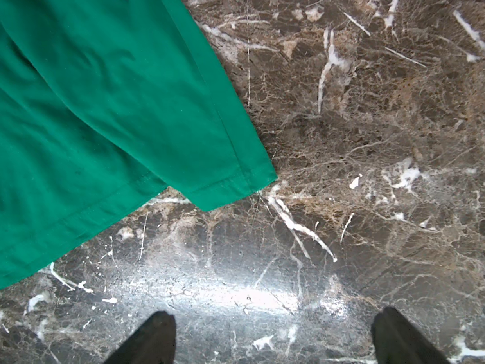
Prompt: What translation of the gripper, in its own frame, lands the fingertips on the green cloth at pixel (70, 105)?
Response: 18.5cm left / 3.4cm up / 17.3cm forward.

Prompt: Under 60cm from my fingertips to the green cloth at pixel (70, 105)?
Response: Yes.

